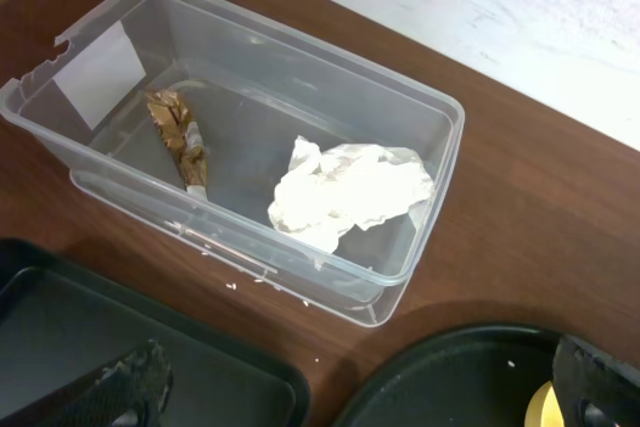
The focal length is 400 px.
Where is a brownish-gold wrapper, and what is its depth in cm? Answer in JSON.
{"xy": [173, 121], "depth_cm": 38.6}
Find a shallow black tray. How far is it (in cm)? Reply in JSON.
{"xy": [62, 320], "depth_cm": 30.9}
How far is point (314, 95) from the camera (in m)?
0.414
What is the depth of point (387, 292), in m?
0.363
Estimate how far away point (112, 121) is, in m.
0.383
